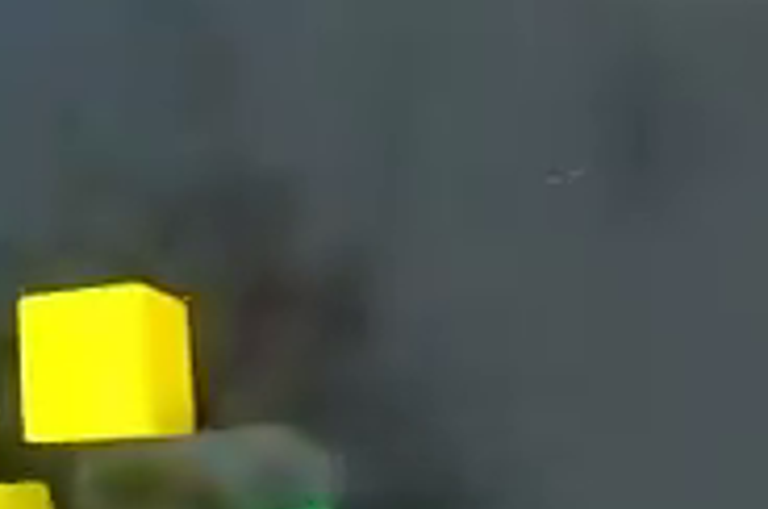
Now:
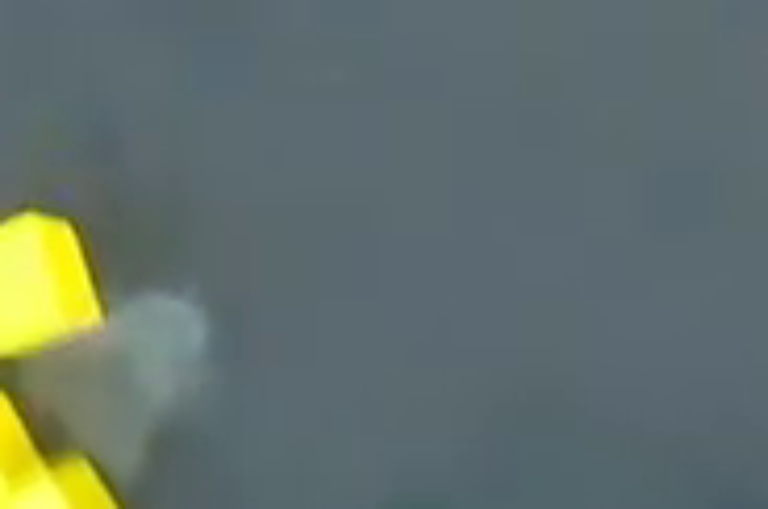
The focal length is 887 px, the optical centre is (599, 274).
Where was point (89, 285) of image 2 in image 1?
[189, 390]
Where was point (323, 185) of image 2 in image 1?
[537, 347]
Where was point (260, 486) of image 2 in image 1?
out of view
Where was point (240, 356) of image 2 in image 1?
out of view
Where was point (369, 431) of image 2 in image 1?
out of view
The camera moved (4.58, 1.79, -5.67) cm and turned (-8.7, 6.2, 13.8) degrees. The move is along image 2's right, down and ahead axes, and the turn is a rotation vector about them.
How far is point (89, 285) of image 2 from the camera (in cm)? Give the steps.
Same point in image 1: (189, 390)
Lens distortion: too large to triangulate
Depth by eye: about 22.2 cm
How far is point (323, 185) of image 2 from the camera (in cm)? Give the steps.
Same point in image 1: (537, 347)
Lens distortion: too large to triangulate
Depth by eye: about 24.2 cm
